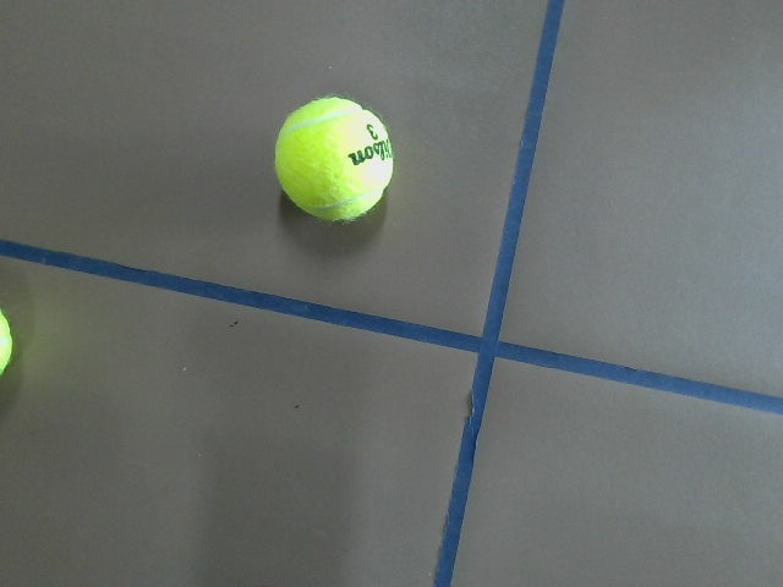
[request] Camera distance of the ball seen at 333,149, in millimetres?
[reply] 299 mm
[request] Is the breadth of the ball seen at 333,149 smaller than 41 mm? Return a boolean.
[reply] False
